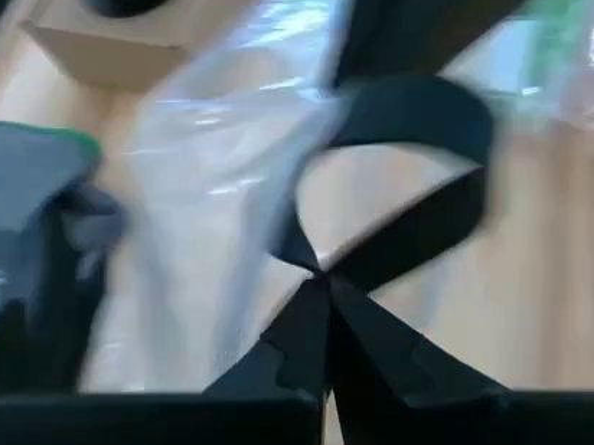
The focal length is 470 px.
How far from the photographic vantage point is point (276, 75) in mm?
292

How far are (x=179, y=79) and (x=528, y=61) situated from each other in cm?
19.5

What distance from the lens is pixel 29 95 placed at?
0.316 m

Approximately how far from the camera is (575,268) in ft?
0.737

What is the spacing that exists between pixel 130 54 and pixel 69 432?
0.270 meters

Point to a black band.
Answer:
(400, 176)

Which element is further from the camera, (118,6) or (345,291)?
(118,6)

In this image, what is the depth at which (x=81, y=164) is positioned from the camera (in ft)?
0.867

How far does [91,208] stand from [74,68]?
0.106 meters

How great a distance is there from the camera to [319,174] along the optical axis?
26.3cm

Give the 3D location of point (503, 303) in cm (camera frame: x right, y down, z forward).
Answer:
(9.8, 3.8, 22.3)

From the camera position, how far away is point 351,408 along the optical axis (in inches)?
3.18

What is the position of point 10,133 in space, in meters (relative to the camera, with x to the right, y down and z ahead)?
(-0.169, -0.053, 0.270)

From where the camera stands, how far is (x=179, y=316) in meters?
0.240

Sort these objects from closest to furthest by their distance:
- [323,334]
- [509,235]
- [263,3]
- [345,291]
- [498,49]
[323,334] < [345,291] < [509,235] < [498,49] < [263,3]

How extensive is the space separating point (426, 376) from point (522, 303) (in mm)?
183

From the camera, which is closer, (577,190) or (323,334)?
(323,334)

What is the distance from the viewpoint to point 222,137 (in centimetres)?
27.9
